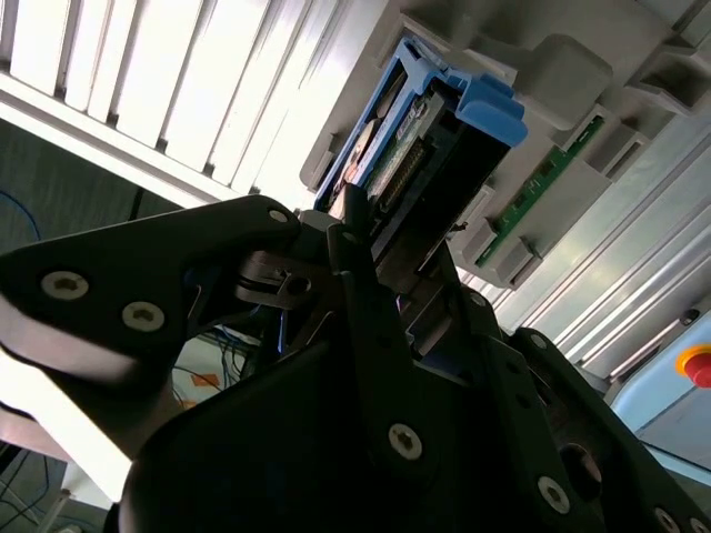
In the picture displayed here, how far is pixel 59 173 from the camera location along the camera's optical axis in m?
1.249

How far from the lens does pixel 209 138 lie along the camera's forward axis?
0.340 metres

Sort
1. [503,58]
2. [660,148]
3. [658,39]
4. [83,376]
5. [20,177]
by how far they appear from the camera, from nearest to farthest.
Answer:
[83,376], [503,58], [658,39], [660,148], [20,177]

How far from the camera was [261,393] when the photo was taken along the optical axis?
7.1cm

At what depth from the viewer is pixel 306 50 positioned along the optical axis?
30.4cm

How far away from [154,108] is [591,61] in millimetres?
293

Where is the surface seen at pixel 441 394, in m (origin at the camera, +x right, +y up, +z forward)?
(0.017, -0.026, 0.087)

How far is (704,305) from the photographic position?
37.8 cm

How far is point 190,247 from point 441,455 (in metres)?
0.062

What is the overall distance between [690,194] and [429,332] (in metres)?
0.333

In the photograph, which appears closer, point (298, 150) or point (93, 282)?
point (93, 282)

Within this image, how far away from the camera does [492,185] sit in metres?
0.339

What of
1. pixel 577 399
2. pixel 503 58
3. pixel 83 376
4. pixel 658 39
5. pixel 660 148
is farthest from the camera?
pixel 660 148

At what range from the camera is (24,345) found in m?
0.066

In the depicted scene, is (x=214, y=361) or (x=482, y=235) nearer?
(x=482, y=235)

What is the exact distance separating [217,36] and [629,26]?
27.4cm

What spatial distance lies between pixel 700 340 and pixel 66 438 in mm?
452

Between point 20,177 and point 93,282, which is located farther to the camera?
point 20,177

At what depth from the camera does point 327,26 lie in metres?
0.295

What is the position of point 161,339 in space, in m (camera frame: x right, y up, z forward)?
(-0.030, -0.012, 0.069)

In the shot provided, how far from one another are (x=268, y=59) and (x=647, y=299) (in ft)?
1.252

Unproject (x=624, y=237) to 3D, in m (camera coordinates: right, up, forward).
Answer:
(0.227, 0.023, 0.365)

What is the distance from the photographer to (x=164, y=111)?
0.331 m
